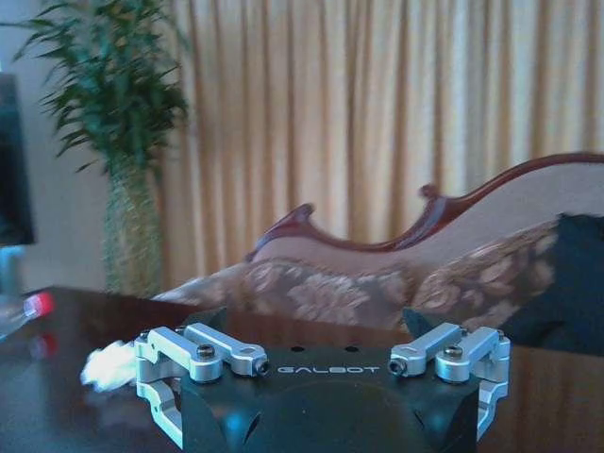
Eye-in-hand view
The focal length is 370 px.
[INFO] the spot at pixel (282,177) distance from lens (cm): 238.4
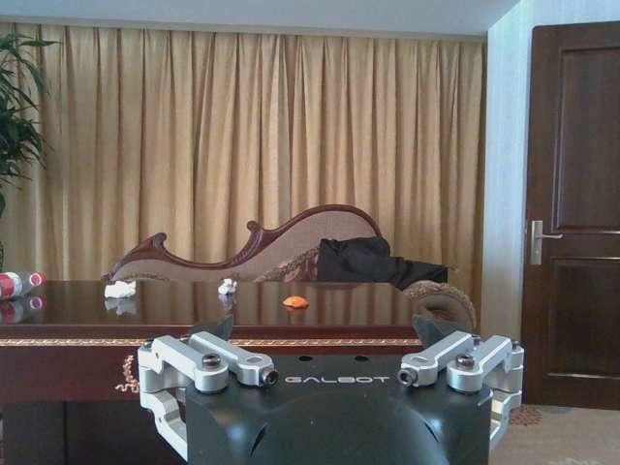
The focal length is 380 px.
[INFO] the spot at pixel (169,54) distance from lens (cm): 275.0
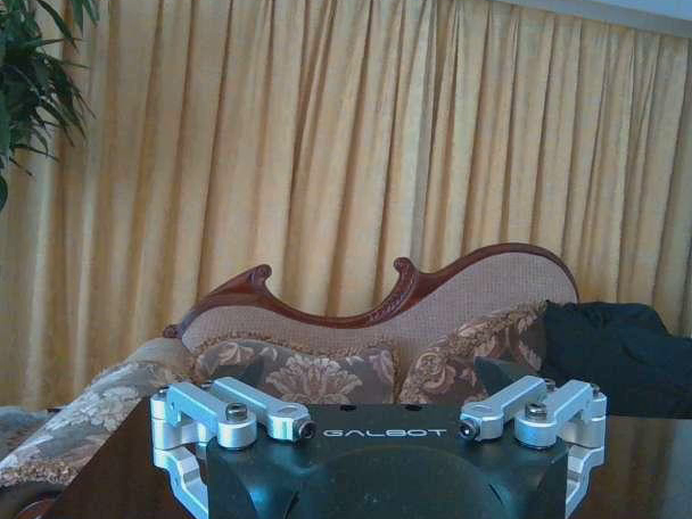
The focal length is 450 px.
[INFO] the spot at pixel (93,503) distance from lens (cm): 35.5
